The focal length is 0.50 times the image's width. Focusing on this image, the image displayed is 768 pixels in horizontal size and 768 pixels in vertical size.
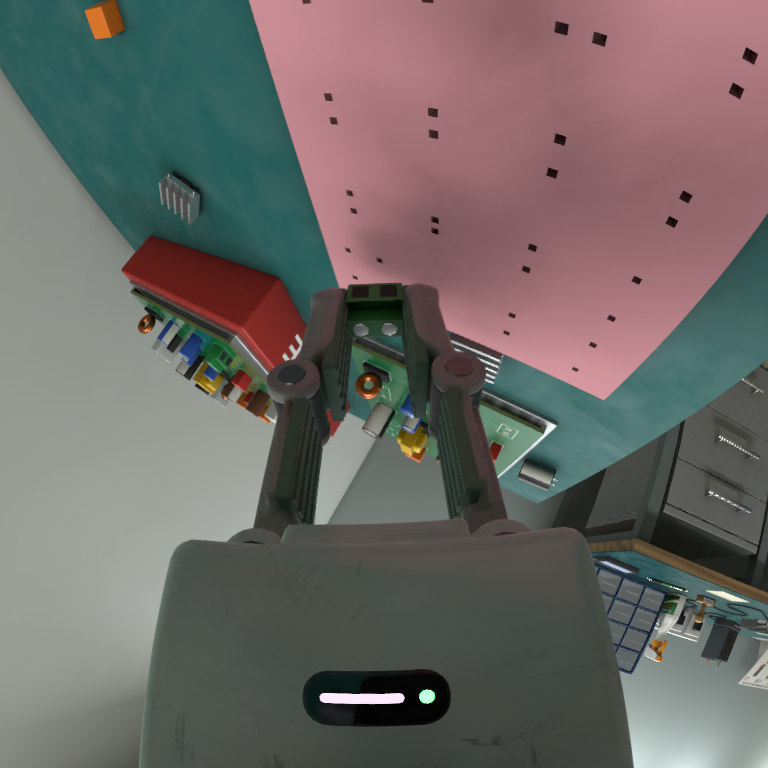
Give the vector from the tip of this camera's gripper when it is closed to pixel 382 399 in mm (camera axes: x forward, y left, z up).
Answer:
(243, -1, -32)

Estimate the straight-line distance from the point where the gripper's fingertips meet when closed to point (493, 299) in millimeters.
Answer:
59

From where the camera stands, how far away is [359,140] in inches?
4.62

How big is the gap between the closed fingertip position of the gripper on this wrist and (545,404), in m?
0.15

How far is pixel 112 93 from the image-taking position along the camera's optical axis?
0.496 feet

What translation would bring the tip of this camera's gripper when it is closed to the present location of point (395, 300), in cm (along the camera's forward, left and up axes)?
(-0.3, -0.7, 1.2)

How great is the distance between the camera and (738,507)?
0.65 metres

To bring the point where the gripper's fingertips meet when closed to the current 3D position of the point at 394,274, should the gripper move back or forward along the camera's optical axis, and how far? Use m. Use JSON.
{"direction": "forward", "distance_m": 0.047}

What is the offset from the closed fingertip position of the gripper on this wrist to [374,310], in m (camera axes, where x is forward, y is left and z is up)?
(0.000, 0.001, 0.009)

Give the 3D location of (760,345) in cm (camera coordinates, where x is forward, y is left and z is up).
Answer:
(10.0, -14.7, 1.5)

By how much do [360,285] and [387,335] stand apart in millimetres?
21

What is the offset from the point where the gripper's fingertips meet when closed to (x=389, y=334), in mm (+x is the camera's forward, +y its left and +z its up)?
(1, -5, 1)

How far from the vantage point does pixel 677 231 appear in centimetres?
8.3

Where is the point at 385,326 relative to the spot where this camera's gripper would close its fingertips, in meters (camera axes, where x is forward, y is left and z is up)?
(-0.002, -0.003, 0.003)

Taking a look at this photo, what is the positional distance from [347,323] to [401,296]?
0.069 feet

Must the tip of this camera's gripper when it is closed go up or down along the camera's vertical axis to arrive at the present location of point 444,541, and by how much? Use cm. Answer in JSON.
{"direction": "down", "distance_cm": 4.1}

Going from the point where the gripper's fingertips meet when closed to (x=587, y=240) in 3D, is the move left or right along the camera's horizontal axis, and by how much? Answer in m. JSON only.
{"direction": "right", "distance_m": 0.068}

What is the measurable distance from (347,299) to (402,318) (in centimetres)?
2.1

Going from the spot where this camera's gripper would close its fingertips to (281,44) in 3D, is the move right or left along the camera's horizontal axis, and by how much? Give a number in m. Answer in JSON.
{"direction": "left", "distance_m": 0.031}

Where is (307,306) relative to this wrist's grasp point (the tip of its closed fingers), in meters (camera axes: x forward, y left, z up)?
(0.166, 0.058, 0.045)
